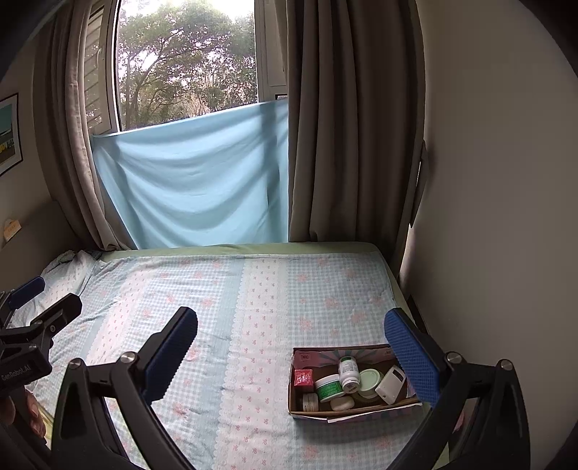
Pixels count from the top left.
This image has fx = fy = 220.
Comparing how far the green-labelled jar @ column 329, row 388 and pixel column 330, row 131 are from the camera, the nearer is the green-labelled jar @ column 329, row 388.
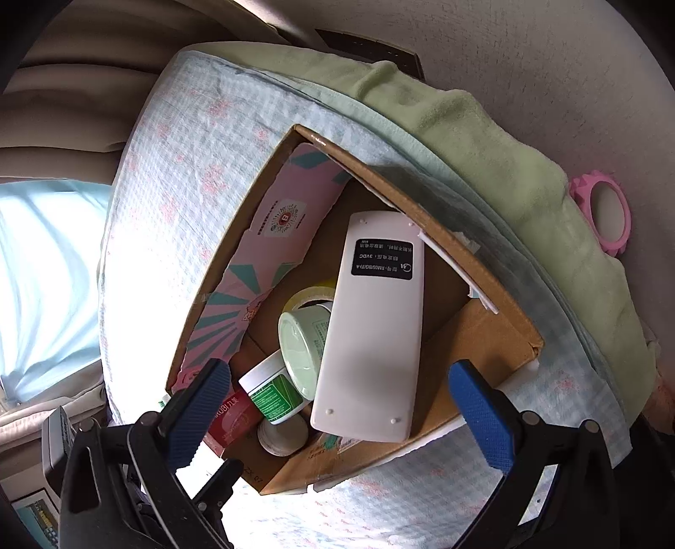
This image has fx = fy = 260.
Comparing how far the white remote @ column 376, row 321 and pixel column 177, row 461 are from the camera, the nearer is pixel column 177, row 461.
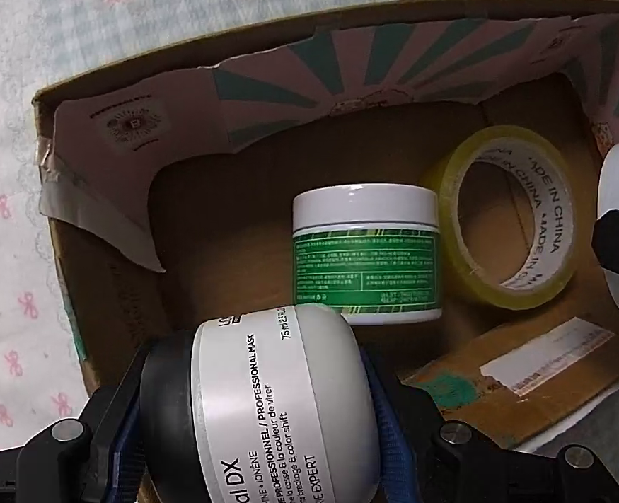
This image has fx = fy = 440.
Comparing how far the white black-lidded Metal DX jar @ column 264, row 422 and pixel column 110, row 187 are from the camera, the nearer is the white black-lidded Metal DX jar @ column 264, row 422.
